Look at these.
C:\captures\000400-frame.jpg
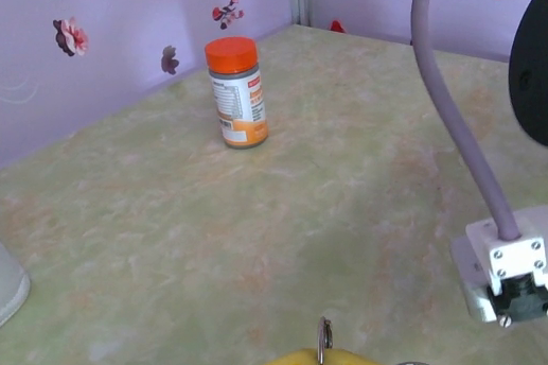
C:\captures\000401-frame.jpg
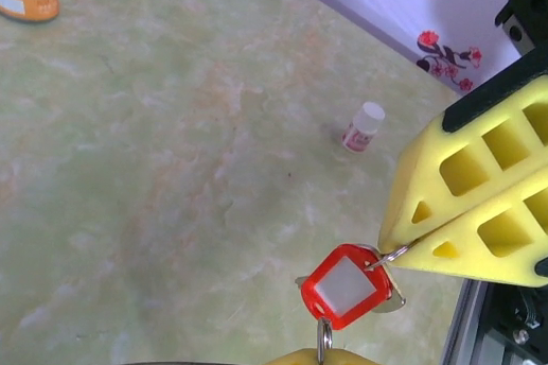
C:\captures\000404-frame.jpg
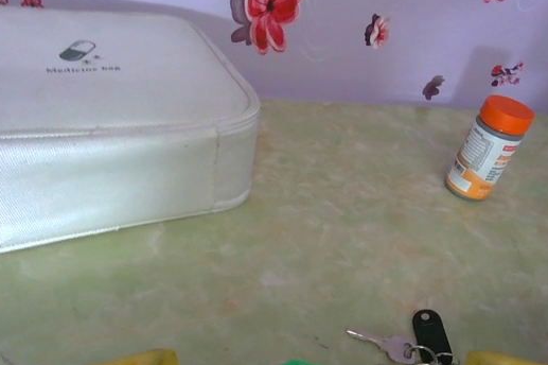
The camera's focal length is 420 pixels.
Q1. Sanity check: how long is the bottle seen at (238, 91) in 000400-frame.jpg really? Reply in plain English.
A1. I'd guess 11.5cm.

